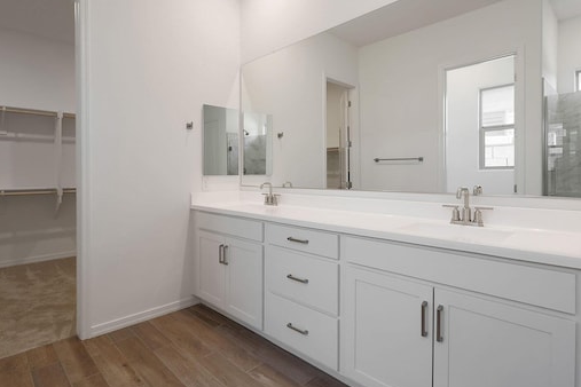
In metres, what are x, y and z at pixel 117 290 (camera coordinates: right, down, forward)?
(-1.21, 0.67, 2.28)

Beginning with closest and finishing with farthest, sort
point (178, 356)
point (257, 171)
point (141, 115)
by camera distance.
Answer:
point (178, 356), point (141, 115), point (257, 171)

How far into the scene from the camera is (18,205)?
3.79m

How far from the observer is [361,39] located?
213cm

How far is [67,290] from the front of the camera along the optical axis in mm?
3012

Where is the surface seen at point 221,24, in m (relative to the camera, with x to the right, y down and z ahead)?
(-0.61, -1.49, 2.83)

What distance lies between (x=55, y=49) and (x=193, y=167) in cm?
287

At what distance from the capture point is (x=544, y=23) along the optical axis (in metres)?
1.51

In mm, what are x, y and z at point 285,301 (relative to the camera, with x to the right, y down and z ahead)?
(-32, 616, 1918)

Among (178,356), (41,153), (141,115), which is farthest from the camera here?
(41,153)

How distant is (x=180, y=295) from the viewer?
8.64ft

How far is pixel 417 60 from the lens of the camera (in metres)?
1.93

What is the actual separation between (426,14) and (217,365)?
2.29m

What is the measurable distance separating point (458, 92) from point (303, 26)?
1269 mm

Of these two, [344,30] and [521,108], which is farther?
[344,30]

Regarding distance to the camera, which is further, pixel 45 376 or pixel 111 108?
pixel 111 108

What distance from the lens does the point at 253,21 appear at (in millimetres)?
2831

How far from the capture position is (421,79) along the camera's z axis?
6.29 feet

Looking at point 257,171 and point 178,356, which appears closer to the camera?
point 178,356

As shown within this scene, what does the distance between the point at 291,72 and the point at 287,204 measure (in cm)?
104

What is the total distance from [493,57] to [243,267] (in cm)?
182

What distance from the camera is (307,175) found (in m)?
2.52

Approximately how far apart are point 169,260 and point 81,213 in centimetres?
73
